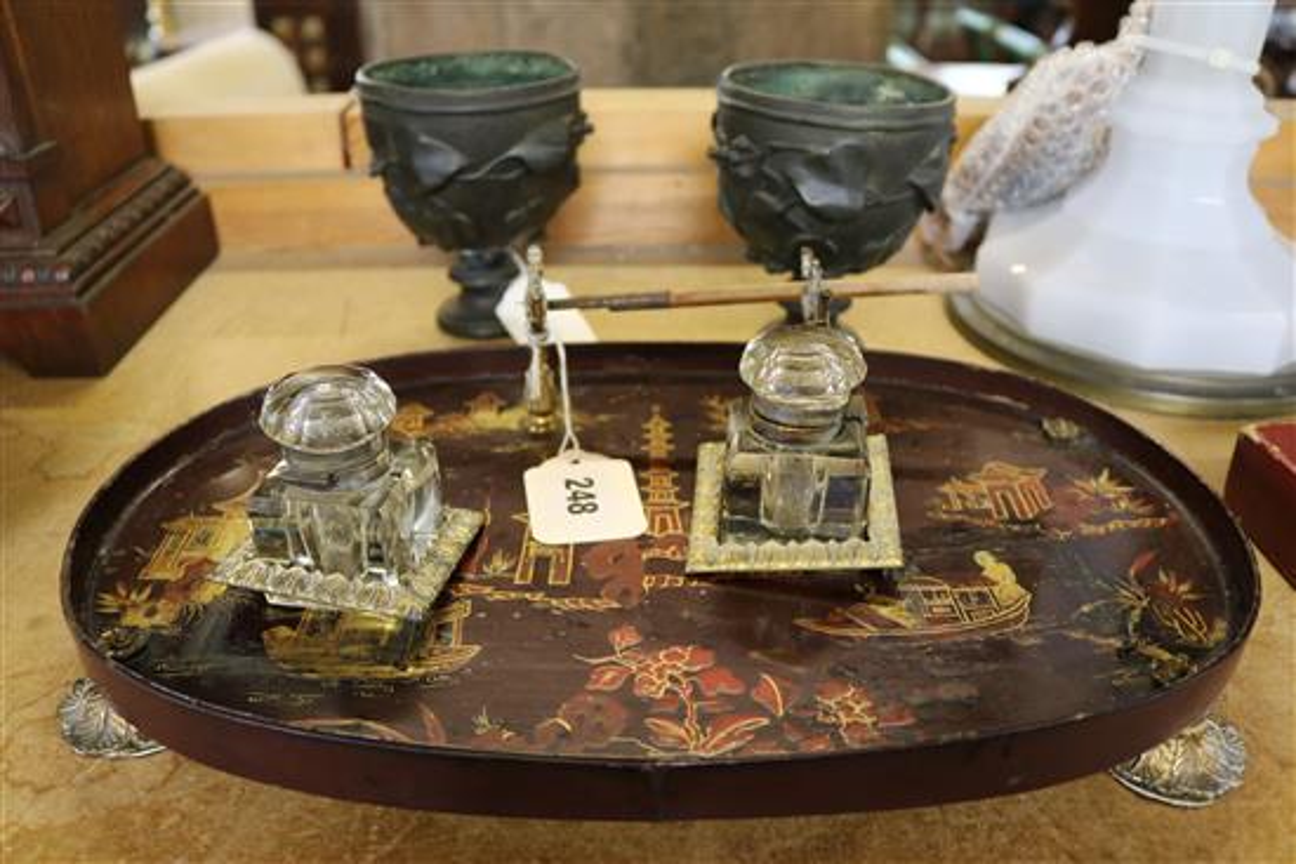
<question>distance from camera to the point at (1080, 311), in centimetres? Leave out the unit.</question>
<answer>72.0</answer>
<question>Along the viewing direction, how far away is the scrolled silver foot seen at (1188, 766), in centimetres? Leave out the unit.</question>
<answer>50.3</answer>
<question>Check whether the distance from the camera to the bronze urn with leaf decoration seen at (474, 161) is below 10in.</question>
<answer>no</answer>
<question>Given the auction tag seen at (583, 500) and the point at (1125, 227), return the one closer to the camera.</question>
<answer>auction tag seen at (583, 500)</answer>
